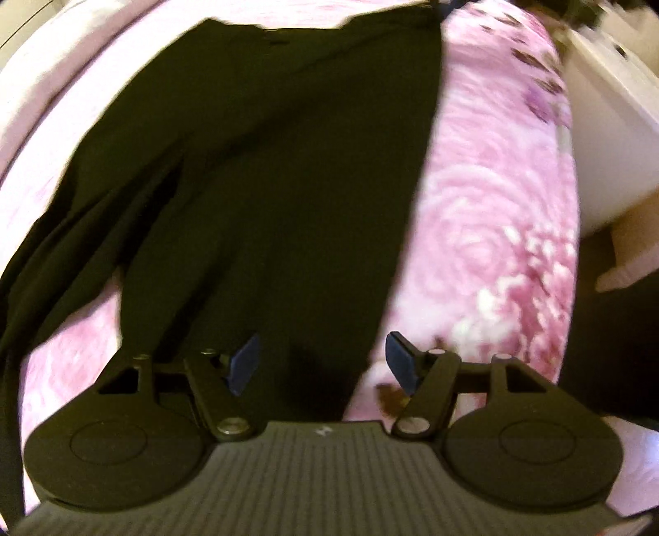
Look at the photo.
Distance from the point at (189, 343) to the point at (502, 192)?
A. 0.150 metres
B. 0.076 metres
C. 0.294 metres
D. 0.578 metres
C
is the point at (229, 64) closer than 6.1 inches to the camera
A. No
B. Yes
A
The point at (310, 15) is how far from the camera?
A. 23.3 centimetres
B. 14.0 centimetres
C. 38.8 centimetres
C
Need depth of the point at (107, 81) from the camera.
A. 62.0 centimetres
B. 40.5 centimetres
B
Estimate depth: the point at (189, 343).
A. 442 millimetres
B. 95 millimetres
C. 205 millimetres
C
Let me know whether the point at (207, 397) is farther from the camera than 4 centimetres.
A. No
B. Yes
B
